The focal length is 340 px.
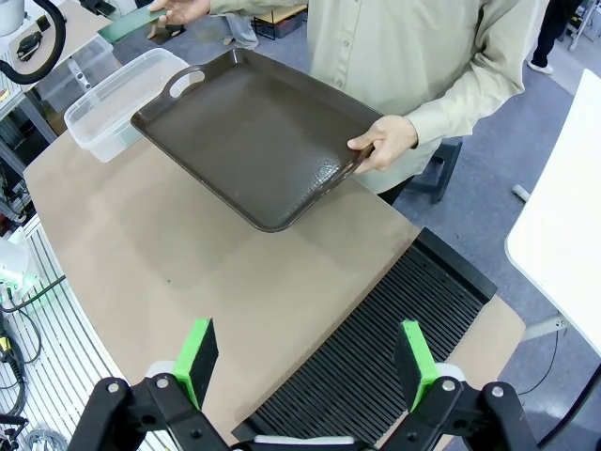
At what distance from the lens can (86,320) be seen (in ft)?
2.278

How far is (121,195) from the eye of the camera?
688 mm

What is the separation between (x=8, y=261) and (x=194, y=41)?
86.64 inches

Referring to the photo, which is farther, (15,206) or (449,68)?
(15,206)

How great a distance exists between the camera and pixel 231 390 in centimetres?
52.0

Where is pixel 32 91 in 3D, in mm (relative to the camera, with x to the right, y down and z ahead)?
(-1531, -801, 1372)

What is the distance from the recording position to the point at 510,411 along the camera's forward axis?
77 millimetres

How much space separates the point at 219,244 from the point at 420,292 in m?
0.380

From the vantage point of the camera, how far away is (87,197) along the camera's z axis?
691 millimetres

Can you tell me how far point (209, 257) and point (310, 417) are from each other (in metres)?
0.338

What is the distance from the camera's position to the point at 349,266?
0.610 meters

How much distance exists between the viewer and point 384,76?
0.562m

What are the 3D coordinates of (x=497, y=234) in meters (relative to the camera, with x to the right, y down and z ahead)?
(1.045, 0.011, 1.603)

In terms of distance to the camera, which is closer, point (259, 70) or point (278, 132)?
point (278, 132)

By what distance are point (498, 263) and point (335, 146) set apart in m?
1.418

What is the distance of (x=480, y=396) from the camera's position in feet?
0.292

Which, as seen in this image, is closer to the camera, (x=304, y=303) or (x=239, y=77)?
(x=304, y=303)
